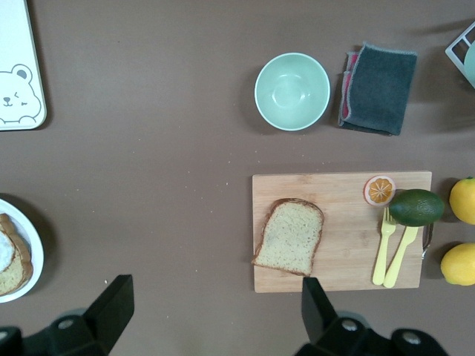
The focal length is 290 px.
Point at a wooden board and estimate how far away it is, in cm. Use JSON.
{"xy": [345, 256], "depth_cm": 55.7}
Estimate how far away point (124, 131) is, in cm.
52.3
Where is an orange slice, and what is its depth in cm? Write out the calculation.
Position in the image: (380, 188)
Edge pixels: (364, 190), (395, 190)
Apparent size = 395 - 364 = 31 px
Real size ≈ 5.7 cm
Distance = focal length × real size / apparent size = 290 × 5.7 / 31 = 53.3 cm
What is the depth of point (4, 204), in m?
0.522
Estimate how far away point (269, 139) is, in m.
0.525
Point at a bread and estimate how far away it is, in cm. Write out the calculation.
Position in the image: (287, 246)
Edge pixels: (280, 270), (300, 200)
Apparent size = √((300 - 280)² + (270 - 200)²) = 73 px
Real size ≈ 14.2 cm
Distance = focal length × real size / apparent size = 290 × 14.2 / 73 = 56.4 cm
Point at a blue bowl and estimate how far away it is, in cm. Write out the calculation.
Position in the image: (292, 84)
Edge pixels: (292, 53), (292, 130)
Apparent size = 130 - 53 = 77 px
Real size ≈ 12.0 cm
Distance = focal length × real size / apparent size = 290 × 12.0 / 77 = 45.2 cm
